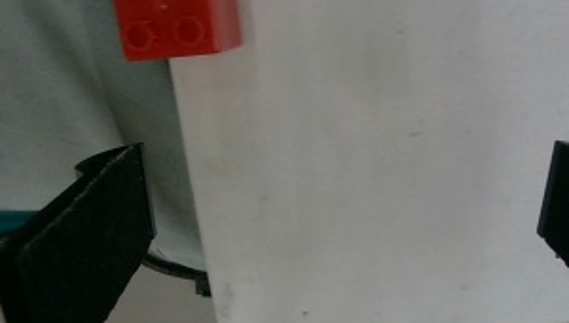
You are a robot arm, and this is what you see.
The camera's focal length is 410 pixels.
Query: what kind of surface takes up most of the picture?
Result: it's a plain, pale surface with a few small marks and smudges.
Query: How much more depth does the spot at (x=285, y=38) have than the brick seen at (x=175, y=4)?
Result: 37 millimeters
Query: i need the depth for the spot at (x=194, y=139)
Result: 177 millimeters
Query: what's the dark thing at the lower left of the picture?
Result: a black gripper finger
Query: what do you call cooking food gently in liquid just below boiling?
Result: simmering
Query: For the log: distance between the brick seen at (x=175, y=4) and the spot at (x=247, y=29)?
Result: 42 millimeters
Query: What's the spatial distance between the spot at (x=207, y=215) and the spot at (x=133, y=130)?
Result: 103 millimeters
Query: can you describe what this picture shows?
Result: a close-up view between two dark gripper fingers shows a red toy brick at the edge of a scuffed whitish surface, with greyish fabric-like material on the left.
